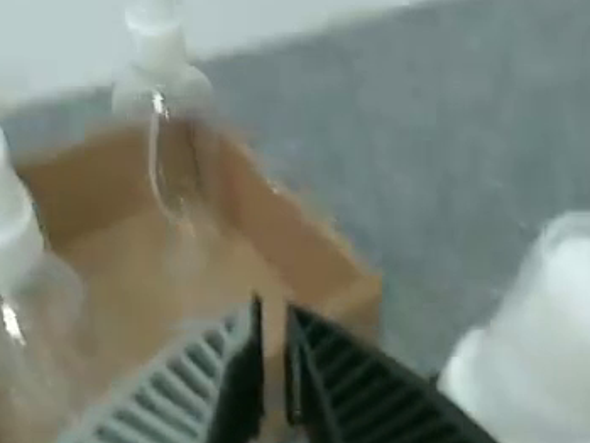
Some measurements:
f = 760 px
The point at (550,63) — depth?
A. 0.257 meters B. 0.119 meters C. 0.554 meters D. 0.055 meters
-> C
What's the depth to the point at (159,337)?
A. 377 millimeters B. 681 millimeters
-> A
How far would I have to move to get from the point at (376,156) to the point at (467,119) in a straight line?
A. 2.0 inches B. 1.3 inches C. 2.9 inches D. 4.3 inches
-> C
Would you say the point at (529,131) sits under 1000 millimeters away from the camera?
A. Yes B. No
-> A
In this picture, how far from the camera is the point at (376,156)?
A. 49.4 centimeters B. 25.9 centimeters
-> A
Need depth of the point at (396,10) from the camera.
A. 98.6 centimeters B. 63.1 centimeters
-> B
